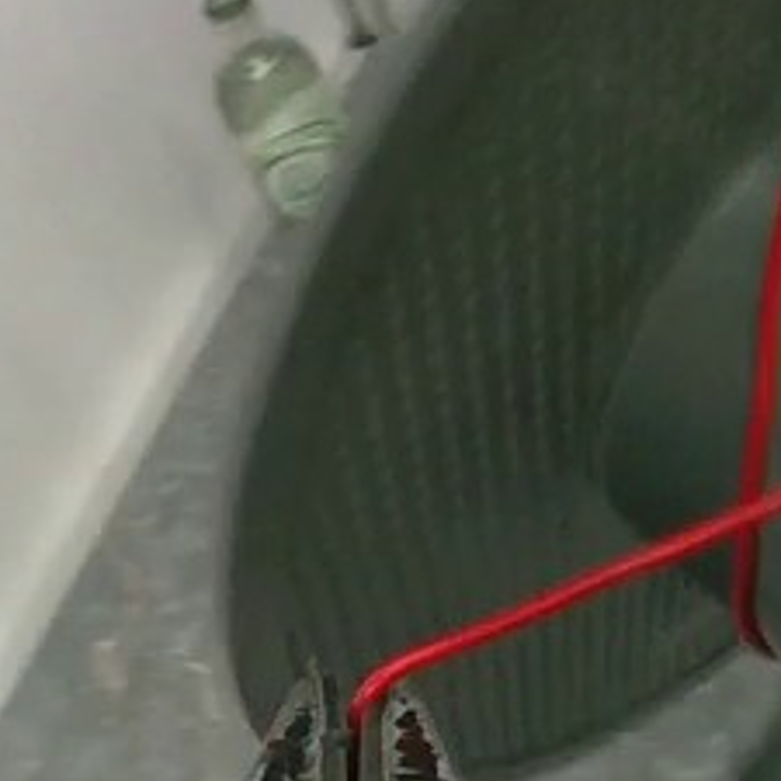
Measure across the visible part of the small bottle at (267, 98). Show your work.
True span ≈ 6.0 cm
Edge pixels: (228, 122), (318, 69)
Span in pixels = sqrt((318 - 228)^2 + (122 - 69)^2) = 104 px
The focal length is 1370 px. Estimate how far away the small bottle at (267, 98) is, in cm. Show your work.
Depth = focal length * true span / span in pixels = 1370 * 6.0 / 104 = 79.0 cm
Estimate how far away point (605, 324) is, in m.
0.16
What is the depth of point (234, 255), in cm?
88.1
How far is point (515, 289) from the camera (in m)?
0.14
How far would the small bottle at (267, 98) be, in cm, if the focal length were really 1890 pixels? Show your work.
Depth = focal length * true span / span in pixels = 1890 * 6.0 / 104 = 109.0 cm
